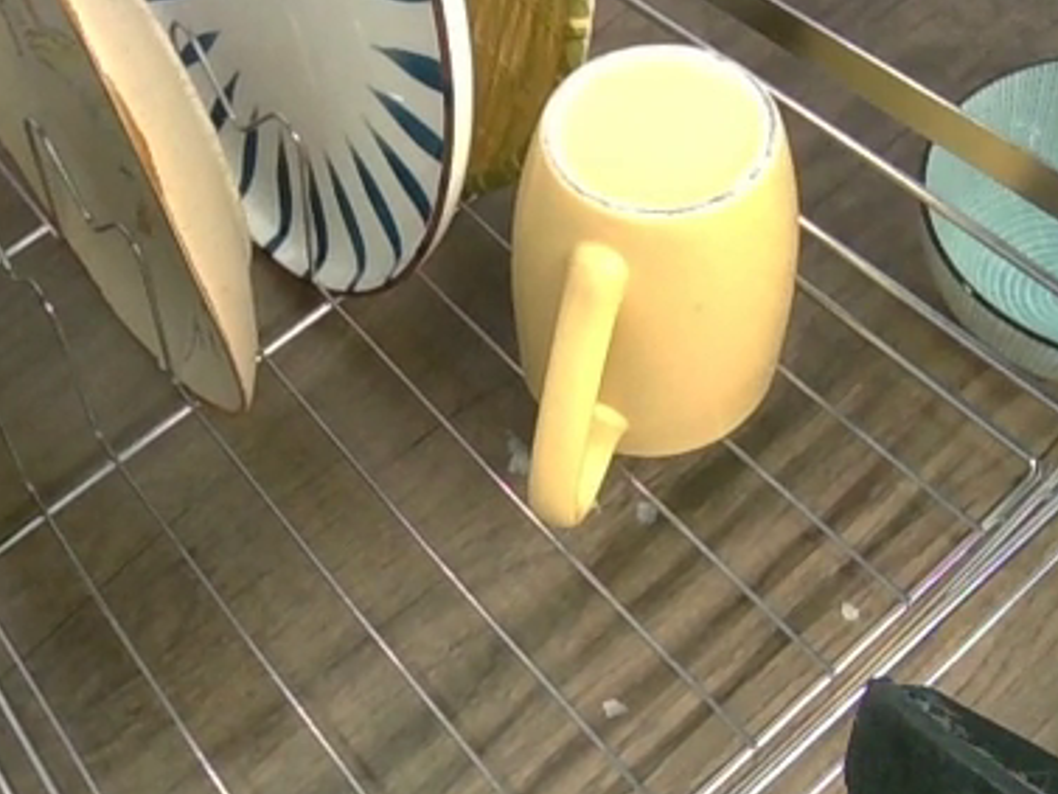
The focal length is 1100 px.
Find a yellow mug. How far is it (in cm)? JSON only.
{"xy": [655, 200], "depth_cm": 25.6}
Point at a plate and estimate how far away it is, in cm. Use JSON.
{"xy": [7, 4], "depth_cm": 35.3}
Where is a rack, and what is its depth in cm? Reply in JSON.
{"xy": [301, 733], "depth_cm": 33.8}
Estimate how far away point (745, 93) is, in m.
0.266
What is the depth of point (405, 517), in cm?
36.7
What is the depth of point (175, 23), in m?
0.411
